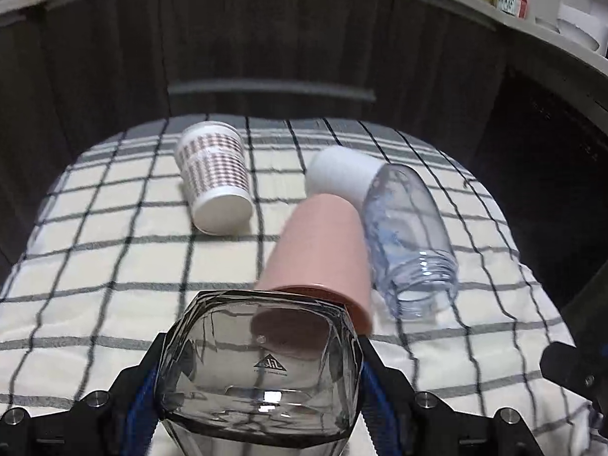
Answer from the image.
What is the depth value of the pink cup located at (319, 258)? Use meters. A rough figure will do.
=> 0.17 meters
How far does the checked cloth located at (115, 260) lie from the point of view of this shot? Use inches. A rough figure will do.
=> 10 inches
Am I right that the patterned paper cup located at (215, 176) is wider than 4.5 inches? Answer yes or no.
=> no
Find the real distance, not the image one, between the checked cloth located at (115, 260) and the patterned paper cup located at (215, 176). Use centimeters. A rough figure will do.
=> 11 centimeters
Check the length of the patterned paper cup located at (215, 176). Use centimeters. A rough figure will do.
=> 7 centimeters
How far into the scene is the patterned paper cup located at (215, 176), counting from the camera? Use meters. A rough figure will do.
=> 0.25 meters
